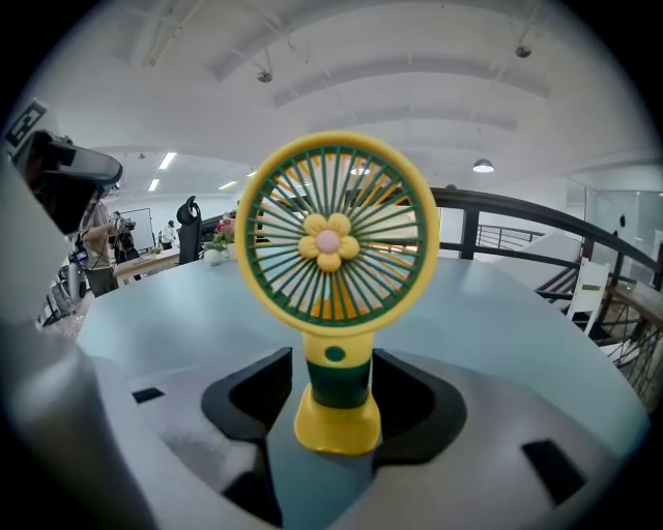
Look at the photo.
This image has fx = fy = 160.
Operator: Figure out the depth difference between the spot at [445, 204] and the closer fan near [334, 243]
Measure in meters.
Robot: 0.47 m
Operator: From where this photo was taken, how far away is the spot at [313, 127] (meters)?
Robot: 3.36 m
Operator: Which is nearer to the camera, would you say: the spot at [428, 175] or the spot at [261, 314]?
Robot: the spot at [261, 314]
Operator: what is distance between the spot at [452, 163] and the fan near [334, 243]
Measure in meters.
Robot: 6.93 m
